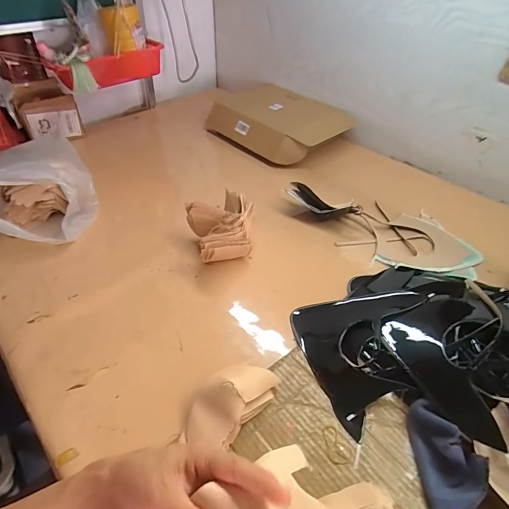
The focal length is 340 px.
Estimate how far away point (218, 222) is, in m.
0.637
